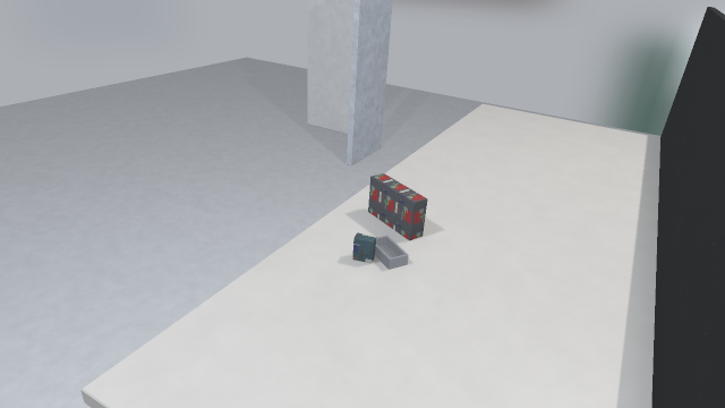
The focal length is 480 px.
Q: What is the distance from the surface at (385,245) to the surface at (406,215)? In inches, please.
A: about 3.2 inches
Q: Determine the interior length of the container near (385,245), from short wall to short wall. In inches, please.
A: about 3.0 inches
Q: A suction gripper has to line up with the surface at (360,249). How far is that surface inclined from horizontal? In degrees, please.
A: about 90 deg
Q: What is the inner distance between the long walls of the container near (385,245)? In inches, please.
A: about 1.4 inches
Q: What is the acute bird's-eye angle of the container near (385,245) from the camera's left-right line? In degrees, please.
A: about 62 deg
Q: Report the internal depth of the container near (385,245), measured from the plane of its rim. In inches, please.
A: about 0.8 inches
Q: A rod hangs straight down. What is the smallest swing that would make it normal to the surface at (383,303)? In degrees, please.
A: about 0 deg
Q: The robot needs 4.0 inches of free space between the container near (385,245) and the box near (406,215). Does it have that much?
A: no
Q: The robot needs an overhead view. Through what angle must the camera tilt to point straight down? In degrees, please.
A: about 63 deg
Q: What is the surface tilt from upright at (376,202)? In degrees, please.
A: about 0 deg
